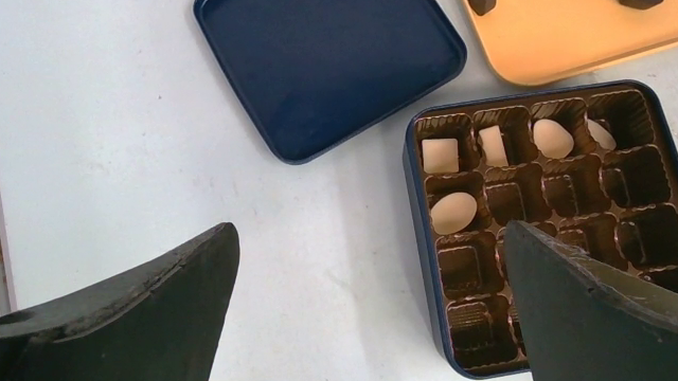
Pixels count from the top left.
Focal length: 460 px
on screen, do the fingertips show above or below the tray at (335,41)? Below.
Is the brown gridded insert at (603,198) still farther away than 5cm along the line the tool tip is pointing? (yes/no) Yes.
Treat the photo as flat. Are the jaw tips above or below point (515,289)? Above.
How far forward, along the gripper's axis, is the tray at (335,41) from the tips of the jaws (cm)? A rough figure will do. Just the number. 26
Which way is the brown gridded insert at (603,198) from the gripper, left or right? right
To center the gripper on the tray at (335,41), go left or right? left
